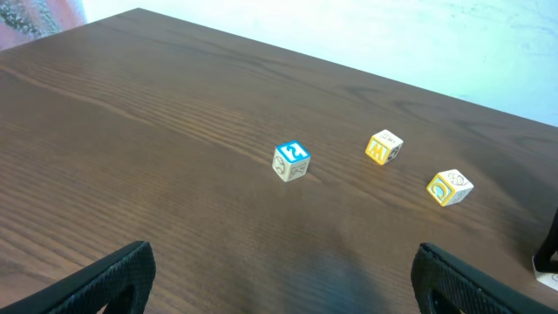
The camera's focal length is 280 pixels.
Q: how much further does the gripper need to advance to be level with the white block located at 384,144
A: Approximately 25.3 centimetres.
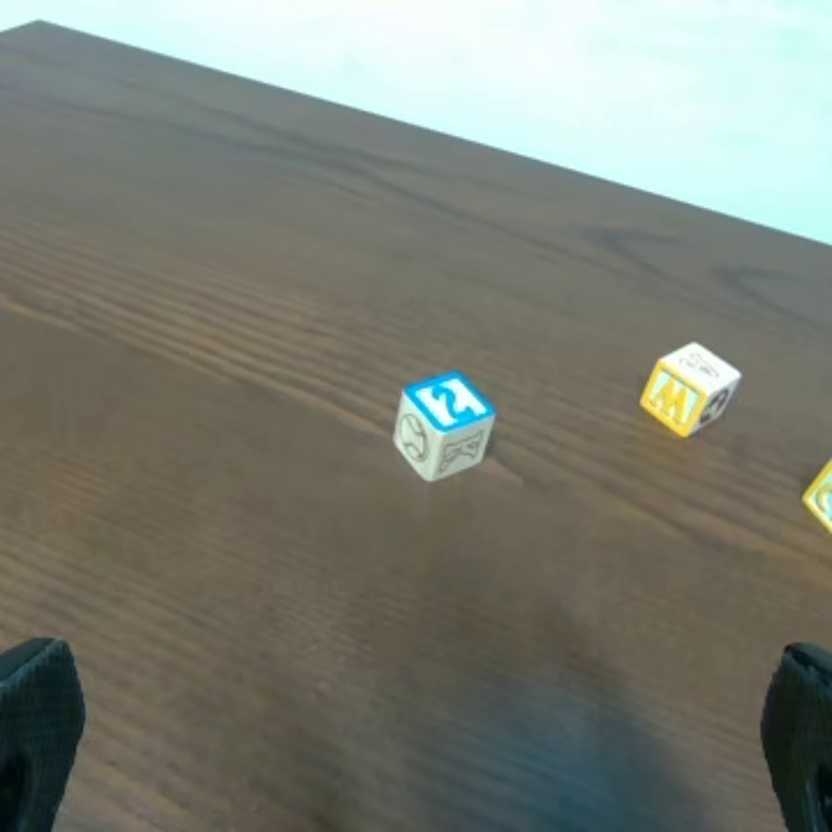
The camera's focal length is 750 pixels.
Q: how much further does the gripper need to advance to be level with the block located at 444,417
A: Approximately 20.1 centimetres.
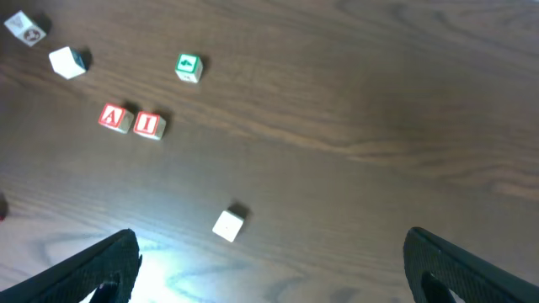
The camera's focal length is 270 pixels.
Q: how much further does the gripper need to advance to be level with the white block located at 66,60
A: Approximately 33.9 centimetres.
